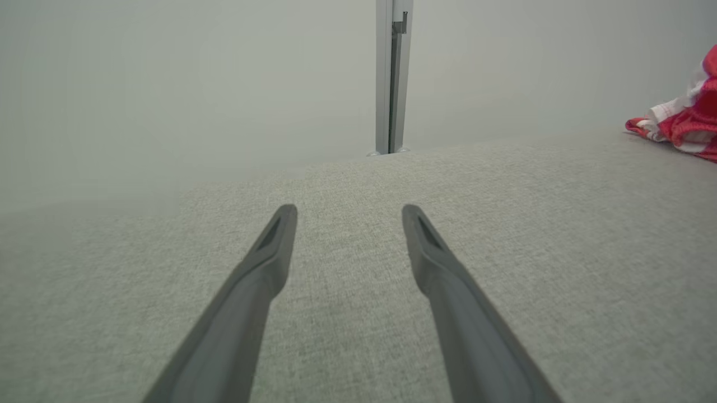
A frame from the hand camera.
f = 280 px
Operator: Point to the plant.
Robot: no plant in view
Operator: What's the depth to the vertical metal post? Use cm. Number only.
Robot: 54.2
Operator: Between pixel [124, 143] and pixel [552, 263], which is nearer the lens?
Robot: pixel [552, 263]
